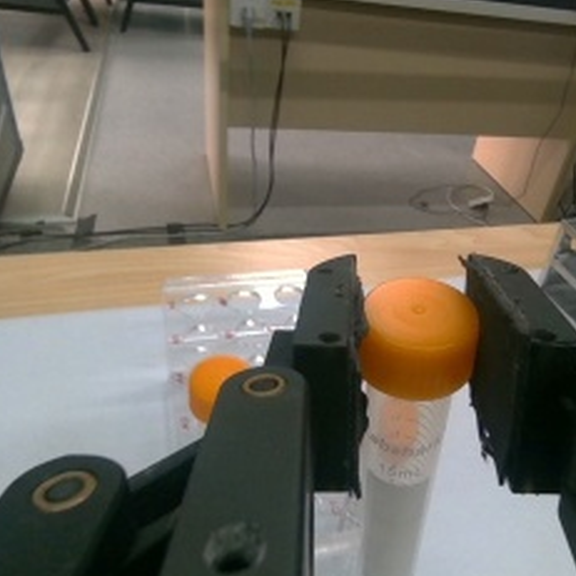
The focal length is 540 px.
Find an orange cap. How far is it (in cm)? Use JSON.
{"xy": [420, 340], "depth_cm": 9.4}
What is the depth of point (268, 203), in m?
1.799
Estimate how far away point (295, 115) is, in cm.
149.2
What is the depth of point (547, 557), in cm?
26.6
